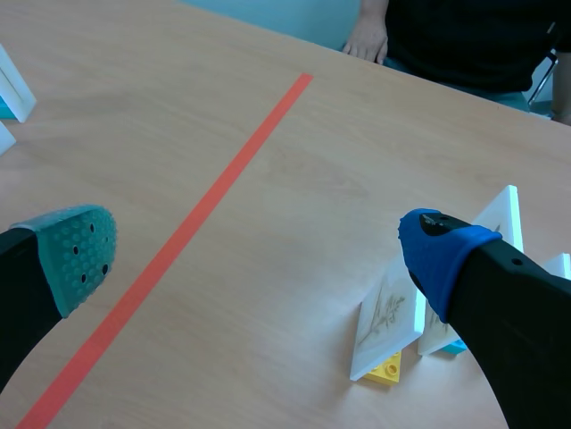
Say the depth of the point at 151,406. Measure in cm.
28.2

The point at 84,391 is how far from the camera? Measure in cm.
28.3

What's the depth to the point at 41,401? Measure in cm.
27.7

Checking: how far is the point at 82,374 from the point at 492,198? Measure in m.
0.485

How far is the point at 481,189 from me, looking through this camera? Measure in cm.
45.0

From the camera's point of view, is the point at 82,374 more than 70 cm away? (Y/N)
N

